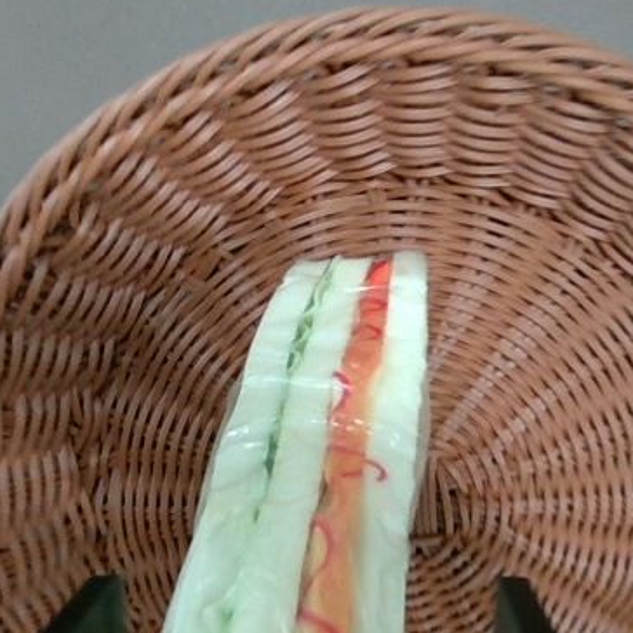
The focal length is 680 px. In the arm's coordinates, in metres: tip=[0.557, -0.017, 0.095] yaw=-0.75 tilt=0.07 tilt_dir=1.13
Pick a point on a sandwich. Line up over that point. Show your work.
Sandwich: pixel (317, 506)
Where the gripper would land: (314, 591)
Offset right in the picture ≈ 0.001 m
Offset up in the picture ≈ 0.024 m
Picture right, in the arm's axes = (cos(yaw), sin(yaw)) = (cos(-0.75), sin(-0.75)) = (0.732, -0.682)
Picture up, in the arm's axes = (-sin(yaw), cos(yaw)) = (0.682, 0.732)
Move = offset right · picture right + offset up · picture up = 0.001 · (0.732, -0.682) + 0.024 · (0.682, 0.732) = (0.017, 0.017) m
Goal = tip + move = (0.557, -0.017) + (0.017, 0.017) = (0.574, 0.000) m
Length of the move = √(0.017² + 0.017²) = 0.024 m
Lined up before moving (within 0.02 m)? 0.024 ≥ 0.02, so no
